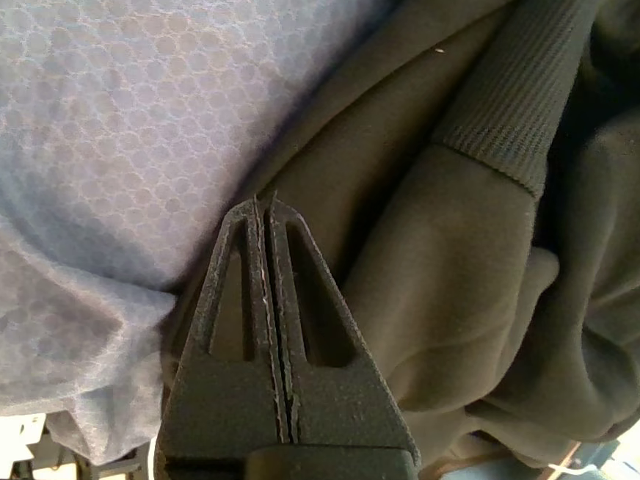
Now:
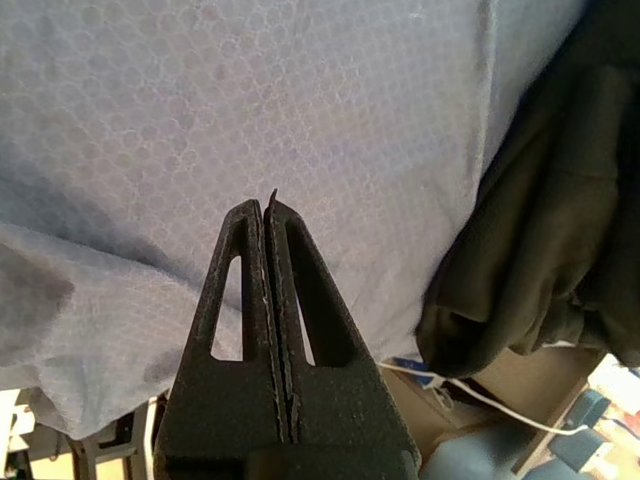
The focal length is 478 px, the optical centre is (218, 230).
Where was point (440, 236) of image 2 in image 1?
hidden
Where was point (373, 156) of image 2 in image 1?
hidden
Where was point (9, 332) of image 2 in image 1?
[53, 366]
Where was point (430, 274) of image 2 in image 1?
hidden
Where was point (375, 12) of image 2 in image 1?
hidden
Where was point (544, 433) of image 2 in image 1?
[551, 471]
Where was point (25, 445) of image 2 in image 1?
[30, 455]
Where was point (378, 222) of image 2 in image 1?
hidden
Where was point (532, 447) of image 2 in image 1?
out of view
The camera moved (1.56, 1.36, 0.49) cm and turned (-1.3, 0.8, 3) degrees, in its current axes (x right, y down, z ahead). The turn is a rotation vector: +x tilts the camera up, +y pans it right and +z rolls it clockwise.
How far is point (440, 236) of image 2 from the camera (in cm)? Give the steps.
Same point in image 1: hidden, so can't triangulate
Estimated depth ~ 32.6 cm
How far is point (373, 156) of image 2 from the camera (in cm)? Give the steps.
Same point in image 1: hidden, so can't triangulate
Estimated depth ~ 25.2 cm
